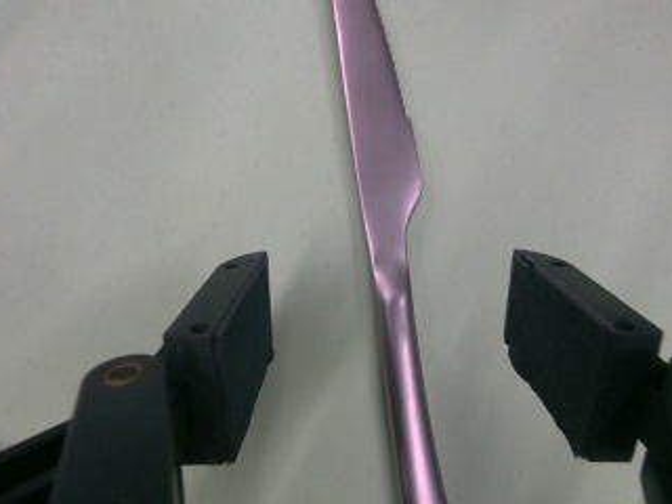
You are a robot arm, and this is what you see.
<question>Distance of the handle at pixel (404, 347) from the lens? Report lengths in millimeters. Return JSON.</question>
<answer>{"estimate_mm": 143}</answer>
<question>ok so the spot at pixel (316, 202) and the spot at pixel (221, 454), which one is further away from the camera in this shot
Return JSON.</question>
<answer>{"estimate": "spot at pixel (316, 202)"}</answer>
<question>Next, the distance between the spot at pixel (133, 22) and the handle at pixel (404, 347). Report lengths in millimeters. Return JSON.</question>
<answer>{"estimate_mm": 132}</answer>
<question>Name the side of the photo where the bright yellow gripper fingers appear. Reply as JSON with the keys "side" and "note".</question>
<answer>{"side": "both left and right", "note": "The gripper fingers are black, not bright yellow."}</answer>
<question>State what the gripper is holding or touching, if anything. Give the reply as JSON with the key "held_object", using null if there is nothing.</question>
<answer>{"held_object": null}</answer>
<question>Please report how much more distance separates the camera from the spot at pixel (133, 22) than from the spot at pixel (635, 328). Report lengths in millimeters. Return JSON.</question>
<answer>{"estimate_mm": 74}</answer>
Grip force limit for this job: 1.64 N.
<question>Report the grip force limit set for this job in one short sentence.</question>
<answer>The grip force limit is 1.64 N.</answer>
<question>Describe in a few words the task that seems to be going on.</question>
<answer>Probably picking up a purple metallic knife</answer>
